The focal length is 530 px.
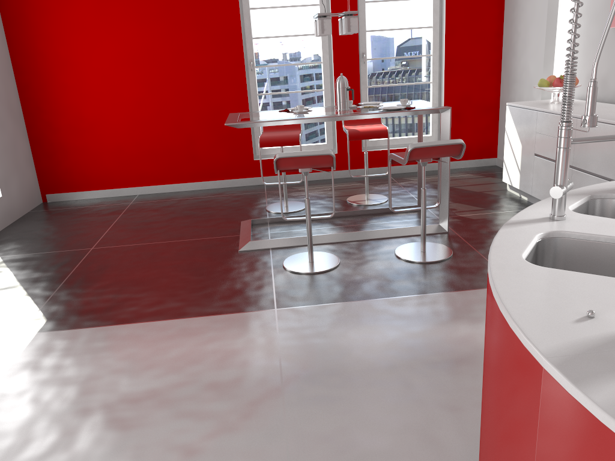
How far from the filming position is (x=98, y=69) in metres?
5.85

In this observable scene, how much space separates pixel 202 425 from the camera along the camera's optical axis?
2216 millimetres

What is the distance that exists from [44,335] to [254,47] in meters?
4.12

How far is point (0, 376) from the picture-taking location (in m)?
2.68

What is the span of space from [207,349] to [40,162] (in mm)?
4386

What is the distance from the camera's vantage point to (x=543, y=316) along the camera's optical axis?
3.69ft

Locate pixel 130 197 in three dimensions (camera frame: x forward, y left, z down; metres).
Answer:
(6.21, 2.06, -0.39)

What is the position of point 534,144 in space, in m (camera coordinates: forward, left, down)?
(4.74, -2.02, -0.76)

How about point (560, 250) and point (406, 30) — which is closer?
point (560, 250)

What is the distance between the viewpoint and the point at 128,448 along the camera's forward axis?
83.1 inches

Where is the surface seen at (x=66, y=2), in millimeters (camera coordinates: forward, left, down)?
(5621, 2545, -2412)

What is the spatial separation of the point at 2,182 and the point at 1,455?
3.93 meters

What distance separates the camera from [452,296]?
3.21 m

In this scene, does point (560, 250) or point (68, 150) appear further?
point (68, 150)

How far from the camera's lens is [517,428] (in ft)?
3.68

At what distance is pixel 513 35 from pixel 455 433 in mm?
5127

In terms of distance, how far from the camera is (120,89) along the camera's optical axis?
594cm

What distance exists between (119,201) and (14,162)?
1.12 metres

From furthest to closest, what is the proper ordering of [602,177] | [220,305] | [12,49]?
[12,49], [602,177], [220,305]

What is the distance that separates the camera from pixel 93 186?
623 cm

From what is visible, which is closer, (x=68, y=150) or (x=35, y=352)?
(x=35, y=352)

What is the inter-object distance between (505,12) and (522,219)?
5189 mm

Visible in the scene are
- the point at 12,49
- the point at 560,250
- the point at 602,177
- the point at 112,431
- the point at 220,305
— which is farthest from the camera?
the point at 12,49
